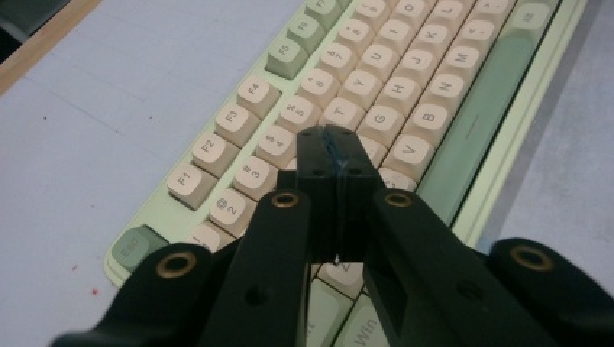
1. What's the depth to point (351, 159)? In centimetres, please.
Approx. 9.4 centimetres
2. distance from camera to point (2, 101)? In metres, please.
Approx. 0.280 metres
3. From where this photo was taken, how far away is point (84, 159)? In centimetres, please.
Approx. 22.4 centimetres
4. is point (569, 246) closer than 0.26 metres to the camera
Yes
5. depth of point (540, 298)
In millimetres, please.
Approx. 53 millimetres
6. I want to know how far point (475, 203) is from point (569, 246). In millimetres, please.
Approx. 46 millimetres
